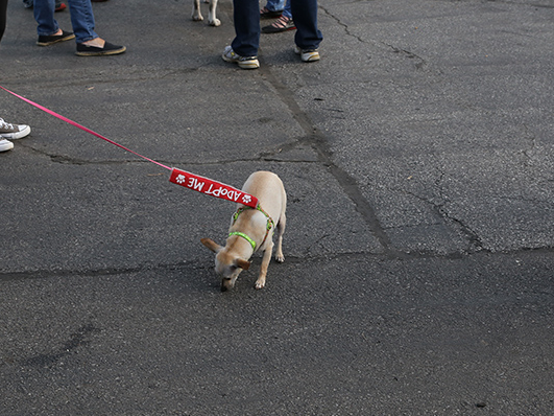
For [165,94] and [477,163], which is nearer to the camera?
[477,163]

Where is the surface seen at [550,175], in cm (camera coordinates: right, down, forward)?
(168, -20, 455)

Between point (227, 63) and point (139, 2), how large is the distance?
8.43 feet

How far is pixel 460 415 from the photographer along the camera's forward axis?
104 inches

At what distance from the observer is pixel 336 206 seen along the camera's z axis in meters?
4.15

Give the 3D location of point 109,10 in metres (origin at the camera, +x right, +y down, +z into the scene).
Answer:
(-1.91, -2.23, 8.26)

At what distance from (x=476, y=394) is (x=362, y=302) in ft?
2.31

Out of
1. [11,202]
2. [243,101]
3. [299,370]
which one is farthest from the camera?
[243,101]

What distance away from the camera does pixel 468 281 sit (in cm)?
346

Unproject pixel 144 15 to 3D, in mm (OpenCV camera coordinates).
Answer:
(-1476, -2143, 8105)

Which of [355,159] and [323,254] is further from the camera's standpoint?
[355,159]

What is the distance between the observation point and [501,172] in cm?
457

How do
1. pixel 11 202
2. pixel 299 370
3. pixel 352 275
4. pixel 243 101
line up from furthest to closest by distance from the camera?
1. pixel 243 101
2. pixel 11 202
3. pixel 352 275
4. pixel 299 370

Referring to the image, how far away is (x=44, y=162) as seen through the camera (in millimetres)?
4660

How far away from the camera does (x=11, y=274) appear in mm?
3451

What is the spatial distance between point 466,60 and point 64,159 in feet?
12.6

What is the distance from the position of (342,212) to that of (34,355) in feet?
6.14

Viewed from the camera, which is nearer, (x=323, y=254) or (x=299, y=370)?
(x=299, y=370)

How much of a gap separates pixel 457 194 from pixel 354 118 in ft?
4.51

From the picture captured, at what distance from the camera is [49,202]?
4147 millimetres

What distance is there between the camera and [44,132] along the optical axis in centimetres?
515

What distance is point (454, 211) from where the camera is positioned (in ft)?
13.4

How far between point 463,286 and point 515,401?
2.56ft
